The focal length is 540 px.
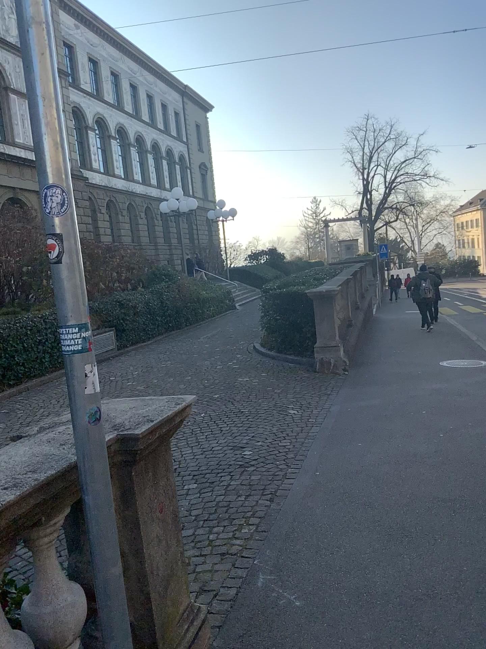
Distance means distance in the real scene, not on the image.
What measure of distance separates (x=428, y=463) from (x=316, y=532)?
141 centimetres

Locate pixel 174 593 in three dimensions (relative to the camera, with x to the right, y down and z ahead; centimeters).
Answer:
(-26, 108, 211)

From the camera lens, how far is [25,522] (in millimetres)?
1479

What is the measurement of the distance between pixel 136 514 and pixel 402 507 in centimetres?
220

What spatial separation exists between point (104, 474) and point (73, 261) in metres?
0.55

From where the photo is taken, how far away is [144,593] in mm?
1997

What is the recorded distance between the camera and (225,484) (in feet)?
13.8

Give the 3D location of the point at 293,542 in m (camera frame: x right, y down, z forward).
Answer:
(0.30, 1.31, 3.14)

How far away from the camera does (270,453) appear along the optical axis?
4793 mm

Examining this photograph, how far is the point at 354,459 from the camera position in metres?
4.42

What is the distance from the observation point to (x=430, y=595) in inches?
99.7

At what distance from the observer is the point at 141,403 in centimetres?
208

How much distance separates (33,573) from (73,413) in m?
0.71

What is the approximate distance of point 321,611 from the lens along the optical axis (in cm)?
247

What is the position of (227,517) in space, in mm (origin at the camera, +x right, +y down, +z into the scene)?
(-94, 1339, 3611)

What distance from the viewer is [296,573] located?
280cm
